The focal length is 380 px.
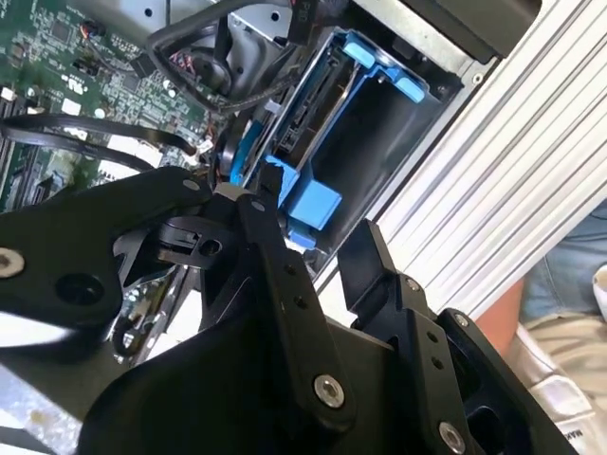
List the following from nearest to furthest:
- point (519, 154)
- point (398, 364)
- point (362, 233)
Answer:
point (398, 364) → point (362, 233) → point (519, 154)

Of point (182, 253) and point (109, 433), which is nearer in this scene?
point (109, 433)

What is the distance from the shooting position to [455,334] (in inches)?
4.30

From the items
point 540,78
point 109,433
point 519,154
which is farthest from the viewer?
point 519,154

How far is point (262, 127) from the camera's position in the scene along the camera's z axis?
251mm

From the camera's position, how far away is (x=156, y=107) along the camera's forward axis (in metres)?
0.319

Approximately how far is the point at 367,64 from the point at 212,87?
177 mm

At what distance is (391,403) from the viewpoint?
0.253 ft

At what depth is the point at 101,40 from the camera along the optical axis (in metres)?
0.294

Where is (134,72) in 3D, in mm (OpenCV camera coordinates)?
(-137, -126, 304)

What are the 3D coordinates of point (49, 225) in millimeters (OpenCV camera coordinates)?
(-47, 0, 69)

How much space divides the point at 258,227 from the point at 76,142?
12.6cm

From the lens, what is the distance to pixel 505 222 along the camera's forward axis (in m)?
0.413

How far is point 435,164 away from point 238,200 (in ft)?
1.026

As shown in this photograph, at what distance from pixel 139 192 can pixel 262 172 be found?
0.056 m

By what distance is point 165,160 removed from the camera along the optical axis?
33.9cm

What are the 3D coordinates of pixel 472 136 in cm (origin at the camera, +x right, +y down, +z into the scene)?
(16.7, -8.9, 36.5)

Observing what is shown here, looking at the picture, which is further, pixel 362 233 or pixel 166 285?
pixel 166 285

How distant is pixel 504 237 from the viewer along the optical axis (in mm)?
422

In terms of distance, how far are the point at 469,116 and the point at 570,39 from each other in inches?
3.96

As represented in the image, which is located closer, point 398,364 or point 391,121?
point 398,364

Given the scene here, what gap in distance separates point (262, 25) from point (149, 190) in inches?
6.90

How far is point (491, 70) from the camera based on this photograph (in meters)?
0.179
